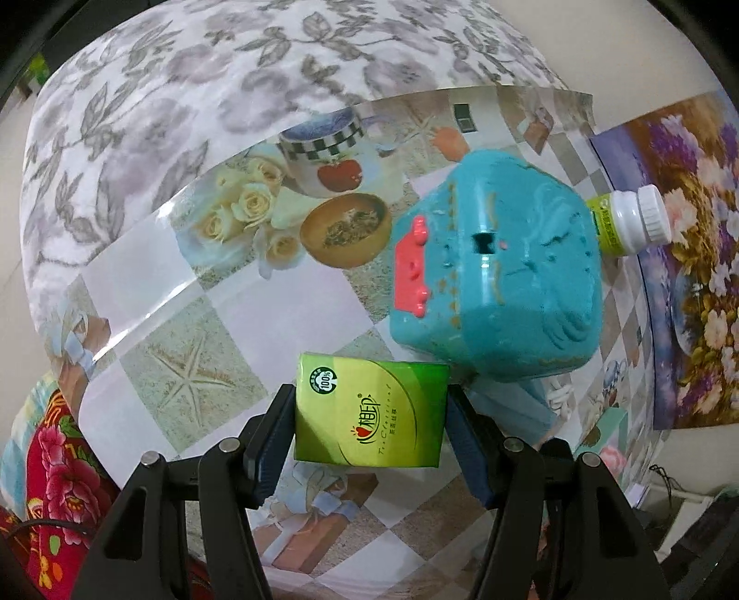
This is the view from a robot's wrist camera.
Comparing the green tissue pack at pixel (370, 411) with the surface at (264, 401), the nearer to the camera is the green tissue pack at pixel (370, 411).
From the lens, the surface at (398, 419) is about 0.11 meters away.
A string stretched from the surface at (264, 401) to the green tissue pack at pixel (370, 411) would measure 0.06 meters.
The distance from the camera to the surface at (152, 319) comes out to 0.12 meters.
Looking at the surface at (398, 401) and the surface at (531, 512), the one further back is the surface at (398, 401).
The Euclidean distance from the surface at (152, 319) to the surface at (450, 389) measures 0.16 meters.
